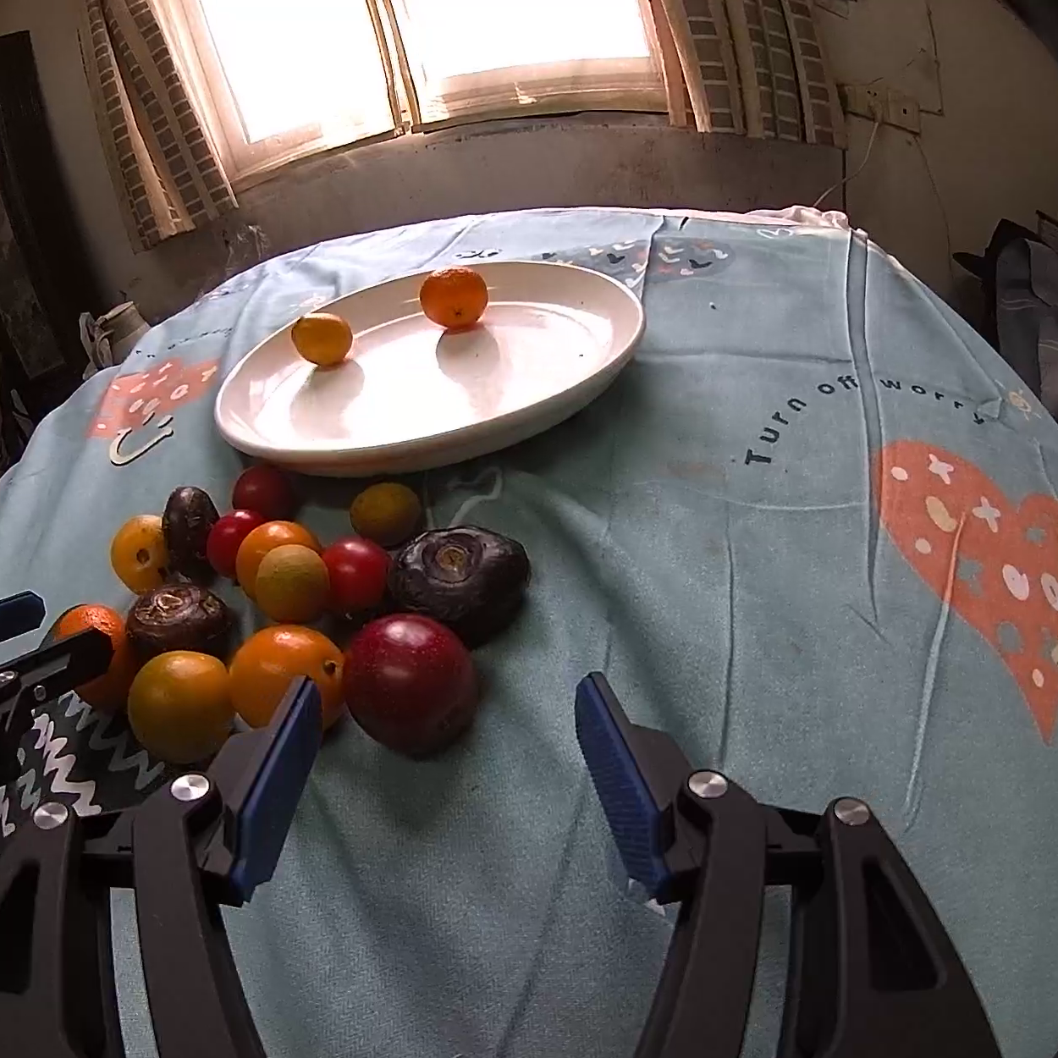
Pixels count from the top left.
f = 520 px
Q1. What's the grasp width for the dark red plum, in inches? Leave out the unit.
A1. 1.5

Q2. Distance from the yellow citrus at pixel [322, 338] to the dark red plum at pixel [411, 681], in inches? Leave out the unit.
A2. 10.7

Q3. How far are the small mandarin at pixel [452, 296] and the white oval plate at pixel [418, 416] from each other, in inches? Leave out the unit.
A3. 4.2

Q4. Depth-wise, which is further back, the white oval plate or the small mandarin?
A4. small mandarin

